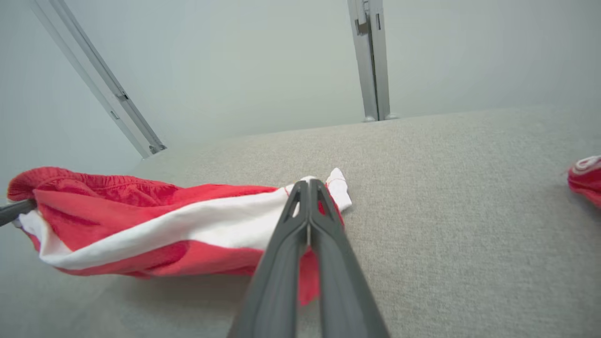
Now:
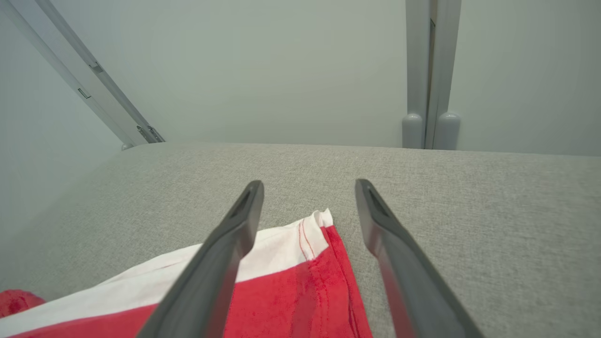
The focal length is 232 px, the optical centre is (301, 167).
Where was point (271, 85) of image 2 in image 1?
[271, 102]
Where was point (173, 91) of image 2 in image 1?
[192, 112]
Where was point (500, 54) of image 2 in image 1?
[413, 73]
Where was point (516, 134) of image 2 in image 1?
[435, 123]
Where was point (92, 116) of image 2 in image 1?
[118, 135]
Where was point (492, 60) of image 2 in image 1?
[410, 77]
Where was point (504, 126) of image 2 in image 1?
[427, 119]
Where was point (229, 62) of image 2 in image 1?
[241, 87]
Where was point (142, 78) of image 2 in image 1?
[166, 103]
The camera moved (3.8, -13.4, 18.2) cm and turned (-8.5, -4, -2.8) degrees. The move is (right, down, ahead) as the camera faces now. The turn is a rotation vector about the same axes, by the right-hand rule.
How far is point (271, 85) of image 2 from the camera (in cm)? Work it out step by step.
Match in image 1: (271, 102)
Lens distortion: small
With the camera's turn undone = (271, 102) rotated by (8.5, 4, 2.8) degrees = (290, 62)
Parallax in y = 62 - 85 = -23 px
Pixels from centre = 62 - 167 = -105 px
Depth = (focal length * move down - pixels from centre * move ahead) / parallax = (232 * (-13.4) - (-105) * 18.2) / (-23) = (-3108.8 - (-1911)) / (-23) = -1197.8 / (-23) = 52.1 cm
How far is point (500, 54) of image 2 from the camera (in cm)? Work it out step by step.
Match in image 1: (413, 73)
Lens distortion: too large to triangulate
Depth by eye ~ 33.6 cm
